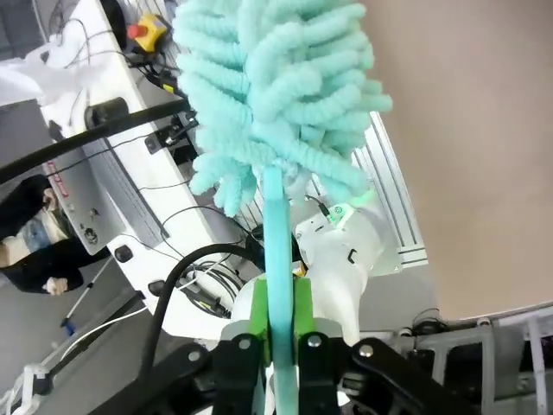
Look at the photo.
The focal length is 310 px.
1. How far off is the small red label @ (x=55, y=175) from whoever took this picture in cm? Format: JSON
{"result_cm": 73.7}
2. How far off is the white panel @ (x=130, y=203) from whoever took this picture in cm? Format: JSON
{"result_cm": 89.1}
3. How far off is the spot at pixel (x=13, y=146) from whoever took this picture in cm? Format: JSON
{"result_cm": 221.1}
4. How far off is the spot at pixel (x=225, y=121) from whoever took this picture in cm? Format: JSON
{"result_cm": 9.5}
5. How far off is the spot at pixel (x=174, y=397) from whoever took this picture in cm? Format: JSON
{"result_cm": 8.5}
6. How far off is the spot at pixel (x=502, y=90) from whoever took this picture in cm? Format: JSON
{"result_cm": 33.9}
